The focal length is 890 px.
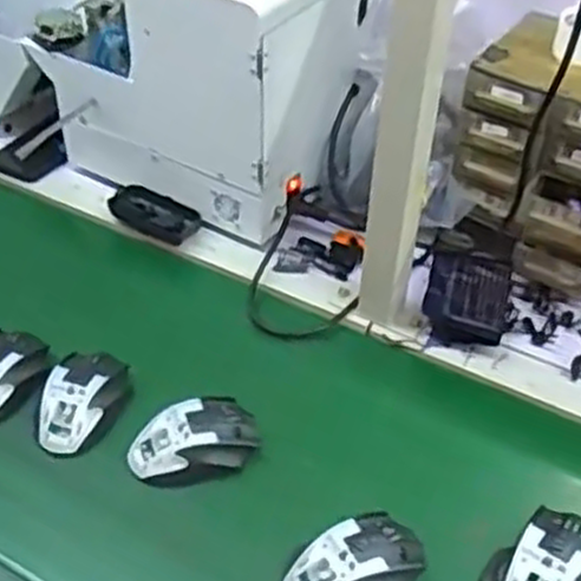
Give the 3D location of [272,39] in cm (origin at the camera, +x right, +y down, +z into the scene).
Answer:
(-1.9, -23.4, 86.7)

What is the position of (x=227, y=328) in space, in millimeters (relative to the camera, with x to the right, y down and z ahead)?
(-68, 42, 954)

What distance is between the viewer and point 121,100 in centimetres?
100.2

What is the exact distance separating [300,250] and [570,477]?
38.0cm

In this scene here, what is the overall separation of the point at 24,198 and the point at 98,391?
39.5cm

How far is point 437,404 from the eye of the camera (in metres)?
0.87

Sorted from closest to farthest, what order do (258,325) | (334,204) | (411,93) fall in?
1. (411,93)
2. (258,325)
3. (334,204)

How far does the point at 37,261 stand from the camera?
3.495 ft

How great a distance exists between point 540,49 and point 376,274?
0.27 metres

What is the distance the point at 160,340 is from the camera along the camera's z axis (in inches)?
37.93

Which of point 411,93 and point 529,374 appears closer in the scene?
point 411,93

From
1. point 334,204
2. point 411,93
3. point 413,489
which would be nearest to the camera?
point 411,93

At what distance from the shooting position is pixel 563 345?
2.967 feet

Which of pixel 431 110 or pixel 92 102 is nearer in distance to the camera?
pixel 431 110

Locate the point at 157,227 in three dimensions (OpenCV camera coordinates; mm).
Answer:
(-152, -71, 1014)

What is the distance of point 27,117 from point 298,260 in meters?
0.49

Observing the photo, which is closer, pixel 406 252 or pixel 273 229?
pixel 406 252

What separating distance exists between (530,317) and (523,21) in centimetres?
30.8

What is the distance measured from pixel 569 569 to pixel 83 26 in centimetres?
78.1

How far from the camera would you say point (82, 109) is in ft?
3.38

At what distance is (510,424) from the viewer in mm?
853

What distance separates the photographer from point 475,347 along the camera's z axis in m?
0.90

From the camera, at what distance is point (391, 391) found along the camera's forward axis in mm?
887
